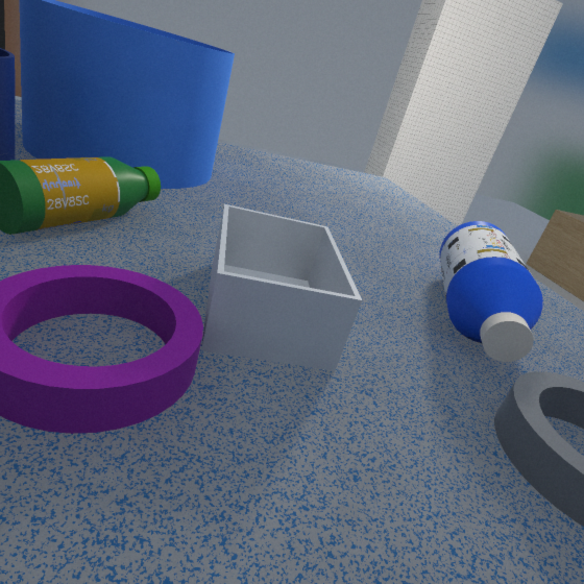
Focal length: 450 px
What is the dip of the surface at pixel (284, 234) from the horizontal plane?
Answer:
90 deg
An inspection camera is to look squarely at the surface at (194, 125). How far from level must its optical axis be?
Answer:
1 deg
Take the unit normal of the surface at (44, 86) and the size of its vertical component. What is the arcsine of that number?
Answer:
1 deg
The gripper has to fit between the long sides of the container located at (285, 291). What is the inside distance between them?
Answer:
73 mm
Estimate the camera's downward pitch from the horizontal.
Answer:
27 deg
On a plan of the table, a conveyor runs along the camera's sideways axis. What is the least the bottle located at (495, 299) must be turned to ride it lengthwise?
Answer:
76 deg
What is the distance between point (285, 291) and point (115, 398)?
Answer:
99 mm
